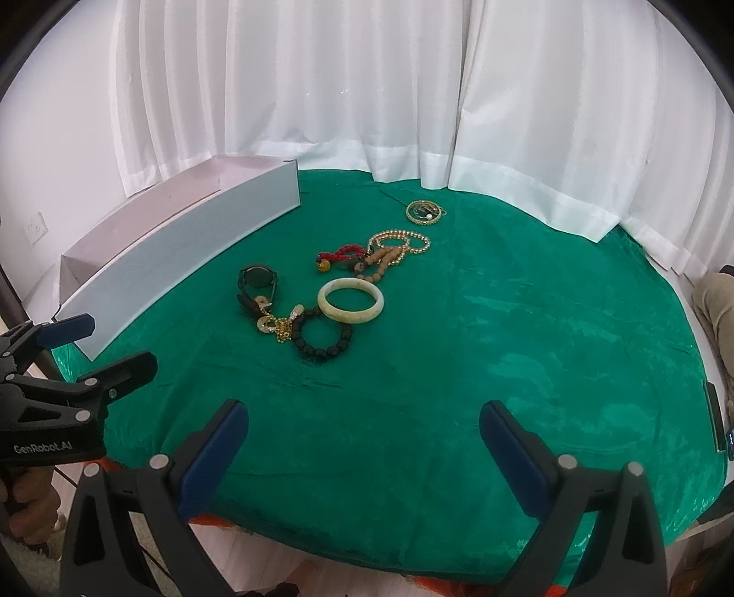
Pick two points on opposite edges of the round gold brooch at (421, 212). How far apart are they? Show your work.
Real span ~ 7.2 cm
Opposite edges: (405, 210), (443, 215)
Span in pixels = sqrt((443 - 405)**2 + (215 - 210)**2) = 38 px
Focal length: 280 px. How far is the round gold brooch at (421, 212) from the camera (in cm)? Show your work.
Depth = focal length * real span / span in pixels = 280 * 7.2 / 38 = 53.1 cm
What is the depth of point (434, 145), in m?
0.538
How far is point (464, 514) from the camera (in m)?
0.179
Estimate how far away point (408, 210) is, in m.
0.507
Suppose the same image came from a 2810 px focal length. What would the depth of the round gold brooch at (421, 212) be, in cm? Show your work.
Depth = focal length * real span / span in pixels = 2810 * 7.2 / 38 = 532.4 cm
